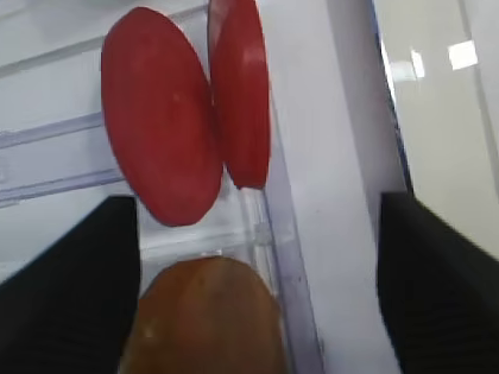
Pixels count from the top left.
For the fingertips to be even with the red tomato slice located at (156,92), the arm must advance 9.9 cm.
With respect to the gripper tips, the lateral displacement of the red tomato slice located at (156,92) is 3.6 cm left.
